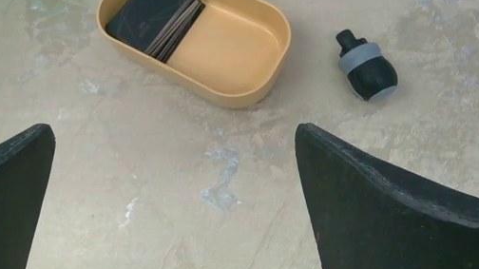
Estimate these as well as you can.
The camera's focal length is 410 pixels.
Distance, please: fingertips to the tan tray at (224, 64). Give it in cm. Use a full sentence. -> The tan tray is located 26.7 cm from the end effector's fingertips.
